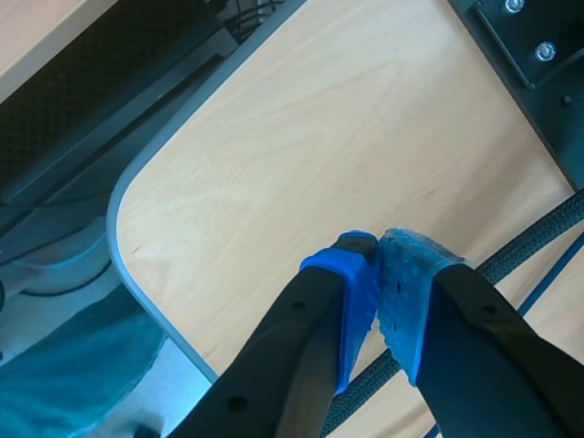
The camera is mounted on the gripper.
1. How much is the distance from the wooden desk at (341, 135) to the surface at (498, 226)?
108 millimeters
2. Which sits closer to the camera, the surface at (13, 354) or the surface at (259, 215), in this frame?
the surface at (259, 215)
3. Range to the wooden desk at (341, 135)?
288 millimeters
4. Next, the distance between the surface at (259, 215) and the surface at (13, 354).
977 millimeters
5. depth of the surface at (346, 274)
104 millimeters
6. So how far away from us is the surface at (544, 297) in this picture?
300 millimeters
